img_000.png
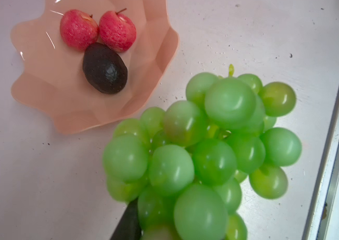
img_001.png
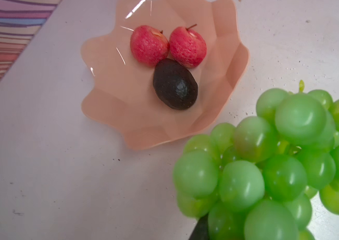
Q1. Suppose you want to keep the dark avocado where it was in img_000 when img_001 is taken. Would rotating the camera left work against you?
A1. Yes

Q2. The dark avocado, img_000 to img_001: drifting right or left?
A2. Right

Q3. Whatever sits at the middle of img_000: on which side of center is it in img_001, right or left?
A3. Right

